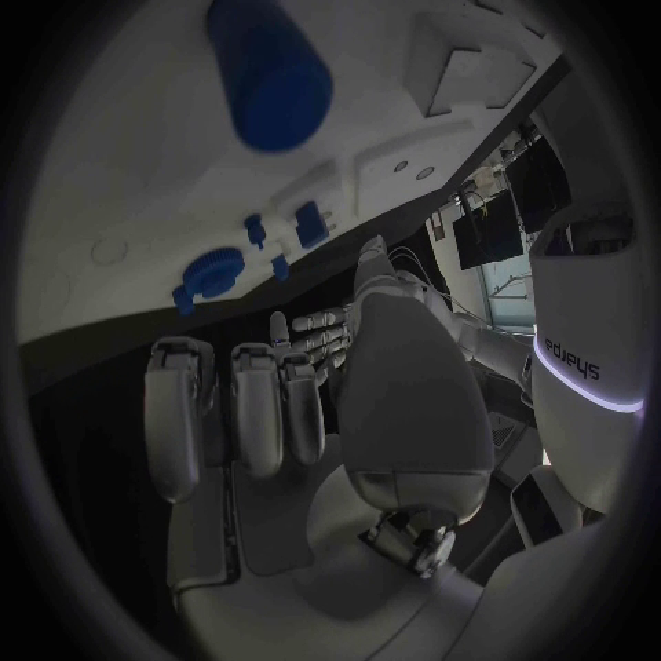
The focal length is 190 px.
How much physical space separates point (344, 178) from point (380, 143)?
38mm

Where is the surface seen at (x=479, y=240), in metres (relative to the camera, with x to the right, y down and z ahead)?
(1.064, -0.501, 0.965)

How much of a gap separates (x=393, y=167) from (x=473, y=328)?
0.52 meters

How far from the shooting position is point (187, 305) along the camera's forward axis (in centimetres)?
15.3

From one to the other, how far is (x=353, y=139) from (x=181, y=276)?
0.536ft

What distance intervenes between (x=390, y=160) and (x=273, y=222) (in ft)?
0.35

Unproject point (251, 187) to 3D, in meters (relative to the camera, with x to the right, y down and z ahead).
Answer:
(-0.046, -0.071, 0.096)

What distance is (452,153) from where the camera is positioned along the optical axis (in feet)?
0.42

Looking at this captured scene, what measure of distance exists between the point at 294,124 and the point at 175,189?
0.218 ft

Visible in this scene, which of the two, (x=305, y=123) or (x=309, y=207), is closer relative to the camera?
(x=305, y=123)

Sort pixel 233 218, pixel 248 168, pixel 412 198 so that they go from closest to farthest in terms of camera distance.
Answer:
pixel 248 168 → pixel 233 218 → pixel 412 198

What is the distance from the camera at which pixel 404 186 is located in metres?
0.18

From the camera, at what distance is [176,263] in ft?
0.38

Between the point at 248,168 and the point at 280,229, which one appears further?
the point at 280,229

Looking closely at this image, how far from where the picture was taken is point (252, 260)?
0.20 metres

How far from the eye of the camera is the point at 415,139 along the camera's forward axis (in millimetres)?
103

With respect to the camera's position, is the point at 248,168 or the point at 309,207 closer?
the point at 248,168

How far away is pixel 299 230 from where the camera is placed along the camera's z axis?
13.6cm

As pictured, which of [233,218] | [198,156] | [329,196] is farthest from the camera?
[329,196]

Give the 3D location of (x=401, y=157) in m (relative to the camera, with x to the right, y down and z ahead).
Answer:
(0.060, -0.110, 0.116)

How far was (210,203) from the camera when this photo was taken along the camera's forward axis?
3.39 inches

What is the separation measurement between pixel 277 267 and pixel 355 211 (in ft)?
0.38

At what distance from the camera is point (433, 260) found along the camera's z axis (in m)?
1.51
